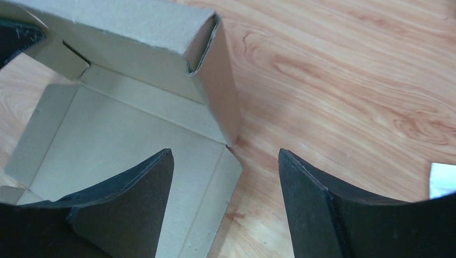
If the box at x=149, y=102 is the target, which direction of camera turn would correct the aim, left or right? -> left
In a sideways sweep starting at the far left edge of the camera view, does the gripper line up with the small white tag at x=442, y=178 after or before its current spot? -> after
If you pull the small white tag at x=442, y=178 toward the centre of the photo, on which side of it are you, left or right? -> left
